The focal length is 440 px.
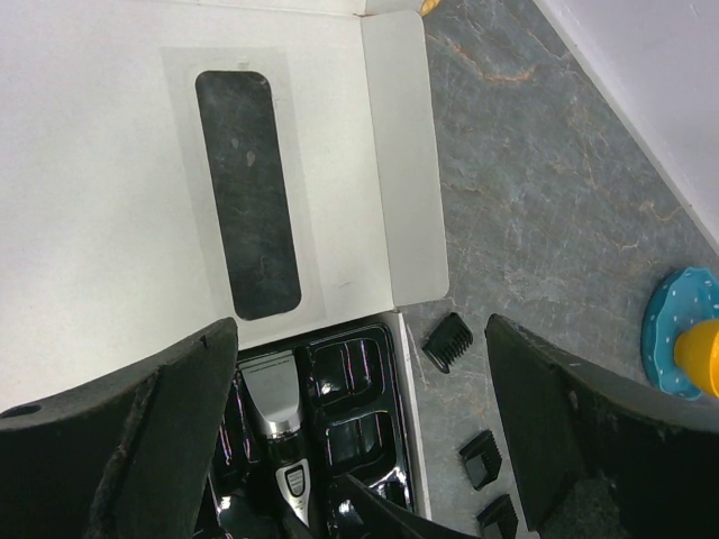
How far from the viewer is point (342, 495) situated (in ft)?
1.09

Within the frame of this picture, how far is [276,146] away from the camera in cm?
28.2

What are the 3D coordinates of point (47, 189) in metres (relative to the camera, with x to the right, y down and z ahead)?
(-0.164, -0.042, 0.224)

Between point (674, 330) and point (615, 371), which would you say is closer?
point (615, 371)

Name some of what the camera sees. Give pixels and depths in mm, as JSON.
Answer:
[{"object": "clipper", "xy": [276, 416], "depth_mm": 306}, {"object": "white box lid", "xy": [112, 168], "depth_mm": 238}]

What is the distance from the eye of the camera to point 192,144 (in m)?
0.26

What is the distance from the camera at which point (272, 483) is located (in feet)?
1.01

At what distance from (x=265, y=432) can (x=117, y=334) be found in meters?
0.12

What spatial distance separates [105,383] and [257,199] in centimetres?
20.1

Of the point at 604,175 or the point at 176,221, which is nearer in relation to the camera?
the point at 176,221

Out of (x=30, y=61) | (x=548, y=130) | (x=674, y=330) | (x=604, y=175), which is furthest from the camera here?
(x=674, y=330)

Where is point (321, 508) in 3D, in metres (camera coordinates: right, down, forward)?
(-0.033, 0.178, 0.328)

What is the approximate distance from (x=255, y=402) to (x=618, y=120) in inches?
21.40

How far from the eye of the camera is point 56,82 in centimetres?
22.3

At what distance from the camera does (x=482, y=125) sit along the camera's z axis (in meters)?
0.44

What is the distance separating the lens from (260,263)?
281mm

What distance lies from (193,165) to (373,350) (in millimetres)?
180

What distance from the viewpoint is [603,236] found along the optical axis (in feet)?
1.80
